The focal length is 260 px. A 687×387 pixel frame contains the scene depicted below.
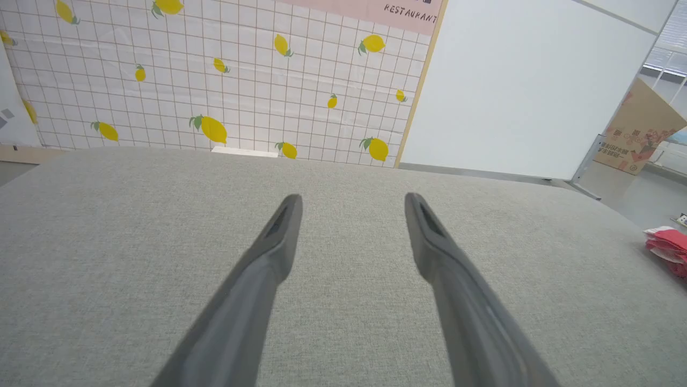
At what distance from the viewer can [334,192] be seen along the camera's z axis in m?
0.372

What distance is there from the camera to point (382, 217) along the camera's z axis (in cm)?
33.5

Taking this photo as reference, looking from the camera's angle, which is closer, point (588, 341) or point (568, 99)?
point (588, 341)

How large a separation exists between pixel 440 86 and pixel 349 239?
3.175 ft

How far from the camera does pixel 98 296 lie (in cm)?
19.2

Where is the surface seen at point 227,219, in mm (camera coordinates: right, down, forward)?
(-126, 40, 286)

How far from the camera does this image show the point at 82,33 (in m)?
0.696

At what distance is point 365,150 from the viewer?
3.288 feet

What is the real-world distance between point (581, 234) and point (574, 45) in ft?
3.591

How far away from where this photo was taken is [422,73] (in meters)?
0.890

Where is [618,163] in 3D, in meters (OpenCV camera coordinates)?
(2.403, -0.167, 2.163)

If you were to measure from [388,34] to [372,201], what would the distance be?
26.43 inches

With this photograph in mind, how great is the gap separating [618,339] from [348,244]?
28.6cm

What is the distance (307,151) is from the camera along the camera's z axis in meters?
0.977

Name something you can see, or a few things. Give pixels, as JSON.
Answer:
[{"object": "garment", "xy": [668, 249]}]

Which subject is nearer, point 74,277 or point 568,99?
point 74,277

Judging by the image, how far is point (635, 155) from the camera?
2078mm

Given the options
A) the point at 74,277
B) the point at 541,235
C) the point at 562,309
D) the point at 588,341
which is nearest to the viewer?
the point at 74,277
